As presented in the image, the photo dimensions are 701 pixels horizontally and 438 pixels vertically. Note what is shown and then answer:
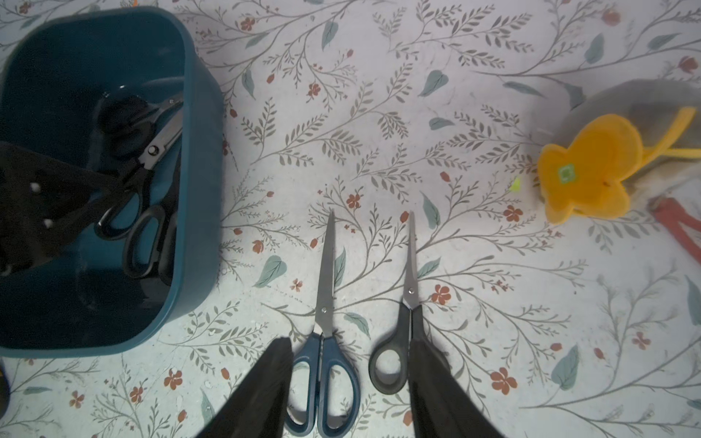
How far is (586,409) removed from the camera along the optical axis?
0.187 meters

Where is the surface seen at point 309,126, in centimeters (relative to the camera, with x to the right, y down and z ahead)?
(-3.7, -8.2, 24.2)

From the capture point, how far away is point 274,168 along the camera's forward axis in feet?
0.783

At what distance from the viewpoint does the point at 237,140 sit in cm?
24.6

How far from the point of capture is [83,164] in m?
0.251

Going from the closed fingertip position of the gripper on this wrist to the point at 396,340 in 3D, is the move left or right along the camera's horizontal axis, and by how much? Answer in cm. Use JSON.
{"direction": "right", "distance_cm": 4.0}

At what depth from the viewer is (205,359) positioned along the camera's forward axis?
8.54 inches

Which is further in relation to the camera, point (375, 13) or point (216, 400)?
point (375, 13)

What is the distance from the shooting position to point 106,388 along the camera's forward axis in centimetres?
22.1

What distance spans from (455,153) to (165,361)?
1.035ft

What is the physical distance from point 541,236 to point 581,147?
0.074 meters

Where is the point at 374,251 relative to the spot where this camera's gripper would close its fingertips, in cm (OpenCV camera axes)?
(2.4, -2.1, 12.3)

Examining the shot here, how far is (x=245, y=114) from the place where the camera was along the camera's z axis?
25.0 cm

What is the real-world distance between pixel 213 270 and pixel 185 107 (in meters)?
0.125

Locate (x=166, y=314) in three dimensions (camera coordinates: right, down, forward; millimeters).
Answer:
(-120, 62, 163)

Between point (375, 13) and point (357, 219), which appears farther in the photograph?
point (375, 13)

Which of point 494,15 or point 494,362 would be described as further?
point 494,15

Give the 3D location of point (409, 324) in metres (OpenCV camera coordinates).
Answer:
(0.051, 0.083, 0.201)

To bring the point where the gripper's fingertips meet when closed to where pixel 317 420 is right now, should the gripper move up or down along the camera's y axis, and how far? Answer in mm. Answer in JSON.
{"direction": "down", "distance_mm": 103}

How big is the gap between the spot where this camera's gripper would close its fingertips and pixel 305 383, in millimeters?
143

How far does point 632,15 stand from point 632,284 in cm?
23.2

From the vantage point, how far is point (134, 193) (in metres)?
0.246

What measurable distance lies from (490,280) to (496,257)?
1.9 centimetres

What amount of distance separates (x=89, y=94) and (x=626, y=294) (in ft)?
1.737

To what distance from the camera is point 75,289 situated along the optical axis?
23.2cm
